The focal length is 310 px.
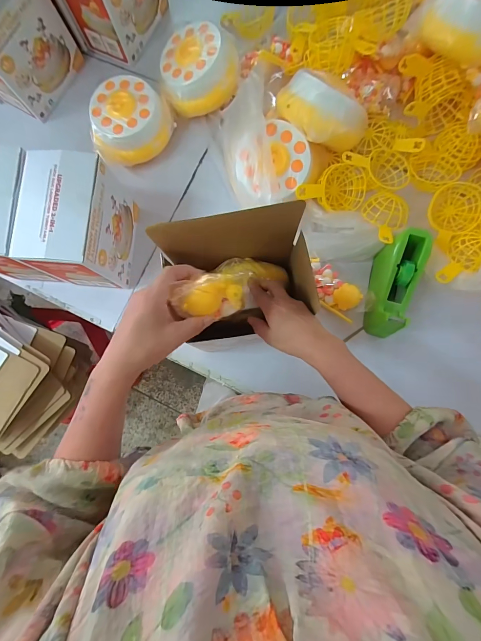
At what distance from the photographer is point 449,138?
2.120ft

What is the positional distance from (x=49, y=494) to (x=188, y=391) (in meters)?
1.153

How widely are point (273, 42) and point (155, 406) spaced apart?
133.0 cm

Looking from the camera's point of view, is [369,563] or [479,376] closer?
[369,563]

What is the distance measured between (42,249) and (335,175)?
0.580m

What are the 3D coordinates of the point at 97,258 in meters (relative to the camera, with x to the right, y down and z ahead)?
(-0.255, -0.112, 0.559)

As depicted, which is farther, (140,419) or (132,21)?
(140,419)

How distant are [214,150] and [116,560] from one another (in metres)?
0.744

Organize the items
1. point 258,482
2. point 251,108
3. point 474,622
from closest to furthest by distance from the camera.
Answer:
point 474,622
point 258,482
point 251,108

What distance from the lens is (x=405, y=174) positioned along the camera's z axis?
65.8 centimetres

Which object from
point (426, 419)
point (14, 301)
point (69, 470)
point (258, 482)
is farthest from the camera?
point (14, 301)

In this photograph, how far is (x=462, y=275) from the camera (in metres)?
0.613

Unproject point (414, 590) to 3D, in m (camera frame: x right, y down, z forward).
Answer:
(0.094, 0.146, 0.168)

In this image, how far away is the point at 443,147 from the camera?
2.167ft

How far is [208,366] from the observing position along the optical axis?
2.232ft

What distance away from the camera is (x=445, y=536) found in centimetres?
20.0

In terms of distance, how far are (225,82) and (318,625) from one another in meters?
0.826

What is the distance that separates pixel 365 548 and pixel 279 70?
85.2 centimetres

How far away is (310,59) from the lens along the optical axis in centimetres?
60.5

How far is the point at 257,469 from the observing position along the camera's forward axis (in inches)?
9.47

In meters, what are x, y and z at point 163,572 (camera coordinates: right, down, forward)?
(-0.048, 0.158, 0.194)

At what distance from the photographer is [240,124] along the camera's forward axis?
1.940 feet

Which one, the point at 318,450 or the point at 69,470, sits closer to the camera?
the point at 318,450
